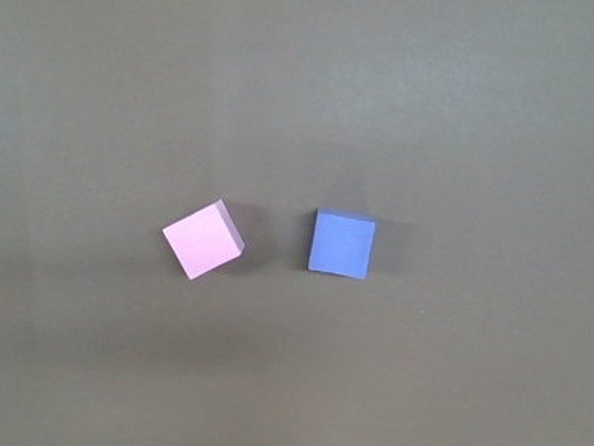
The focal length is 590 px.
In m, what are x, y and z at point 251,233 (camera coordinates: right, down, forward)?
(-0.051, 0.013, 0.662)

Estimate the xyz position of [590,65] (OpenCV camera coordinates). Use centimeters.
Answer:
(31.2, -16.6, 63.3)

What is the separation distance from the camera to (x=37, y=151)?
2.152 feet

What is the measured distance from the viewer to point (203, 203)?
2.162 feet

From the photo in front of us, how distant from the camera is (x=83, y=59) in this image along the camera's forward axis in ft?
2.111

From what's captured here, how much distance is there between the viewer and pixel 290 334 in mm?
675

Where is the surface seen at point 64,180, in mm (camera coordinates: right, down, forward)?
(-261, -47, 659)

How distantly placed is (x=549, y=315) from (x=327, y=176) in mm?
301

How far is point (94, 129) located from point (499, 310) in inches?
19.67

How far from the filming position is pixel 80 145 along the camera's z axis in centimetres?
65.4

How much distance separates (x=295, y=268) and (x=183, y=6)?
0.306 meters

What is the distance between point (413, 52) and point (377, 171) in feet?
0.429

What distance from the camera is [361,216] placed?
657 mm

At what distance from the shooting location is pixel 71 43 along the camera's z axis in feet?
2.104

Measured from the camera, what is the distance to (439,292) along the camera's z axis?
666 millimetres

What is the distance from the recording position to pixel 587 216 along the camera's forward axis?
0.651 metres

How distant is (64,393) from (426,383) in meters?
0.436

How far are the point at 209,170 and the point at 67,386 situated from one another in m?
0.314
